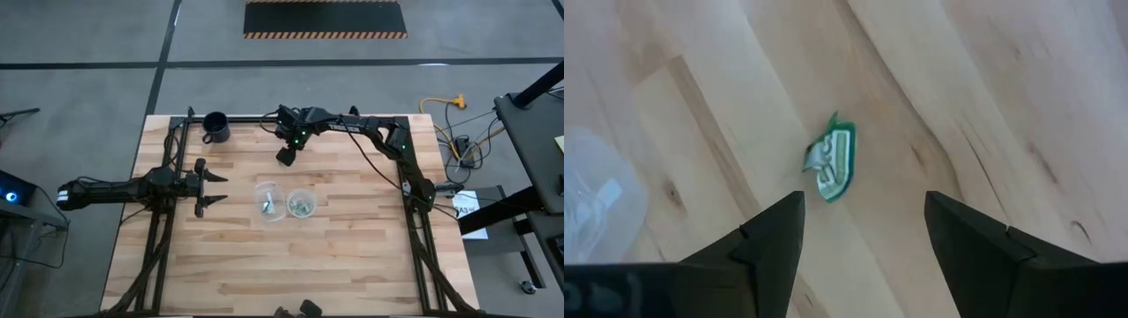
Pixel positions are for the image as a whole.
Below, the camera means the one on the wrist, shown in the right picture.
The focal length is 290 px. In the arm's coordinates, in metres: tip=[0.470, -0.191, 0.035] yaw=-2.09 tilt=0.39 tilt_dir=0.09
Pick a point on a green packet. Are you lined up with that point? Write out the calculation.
Green packet: pixel (832, 166)
Spot straight below the gripper: (881, 191)
Error right in the image ≈ -0.024 m
Error up in the image ≈ 0.013 m
Image right, in the arm's axes = (cos(yaw), sin(yaw)) = (cos(-2.09), sin(-2.09)) = (-0.496, -0.868)
Image up, in the arm's axes = (-sin(yaw), cos(yaw)) = (0.868, -0.496)
Move = error right × image right + error up × image up = -0.024 × (-0.496, -0.868) + 0.013 × (0.868, -0.496) = (0.023, 0.014) m
Target = tip + move = (0.470, -0.191) + (0.023, 0.014) = (0.493, -0.177) m
Length of the move = √(0.023² + 0.014²) = 0.027 m
Lined up (within 0.02 m)? 0.027 ≥ 0.02, so no
